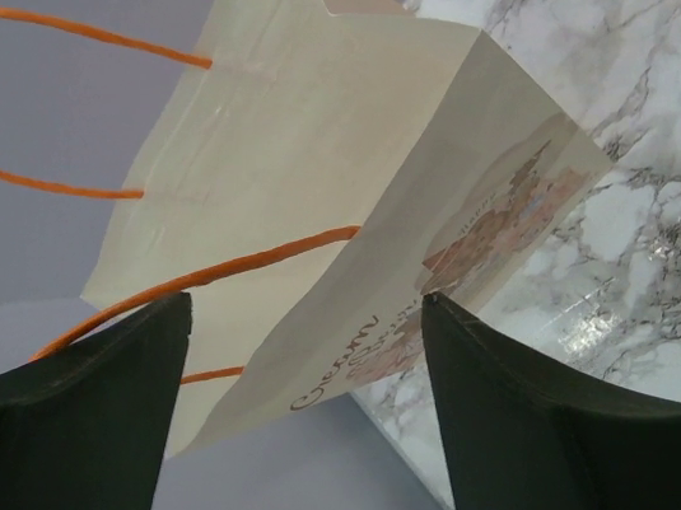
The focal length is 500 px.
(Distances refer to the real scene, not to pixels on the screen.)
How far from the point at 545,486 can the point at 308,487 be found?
0.39 m

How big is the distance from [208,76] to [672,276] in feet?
1.06

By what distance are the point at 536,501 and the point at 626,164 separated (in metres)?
0.35

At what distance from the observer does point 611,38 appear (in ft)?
1.17

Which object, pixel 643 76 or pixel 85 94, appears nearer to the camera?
pixel 85 94

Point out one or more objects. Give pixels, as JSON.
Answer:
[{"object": "bag", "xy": [336, 160]}]

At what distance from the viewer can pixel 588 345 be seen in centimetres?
37.1

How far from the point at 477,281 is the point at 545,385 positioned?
0.27m

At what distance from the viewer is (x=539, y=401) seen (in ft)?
0.24

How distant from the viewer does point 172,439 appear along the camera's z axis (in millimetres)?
212

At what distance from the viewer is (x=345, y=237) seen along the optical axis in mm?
159

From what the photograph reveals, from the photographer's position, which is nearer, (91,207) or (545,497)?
(545,497)

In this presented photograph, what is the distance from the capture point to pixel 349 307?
212 millimetres

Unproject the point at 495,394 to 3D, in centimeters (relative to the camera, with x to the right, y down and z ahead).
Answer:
(2.7, 2.5, 8.9)

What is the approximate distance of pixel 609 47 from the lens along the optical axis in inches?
14.09

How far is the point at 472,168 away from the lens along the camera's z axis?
0.19 m

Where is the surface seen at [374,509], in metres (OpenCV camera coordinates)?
(0.030, 0.223, 0.440)

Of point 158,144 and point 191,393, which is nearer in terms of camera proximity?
point 191,393
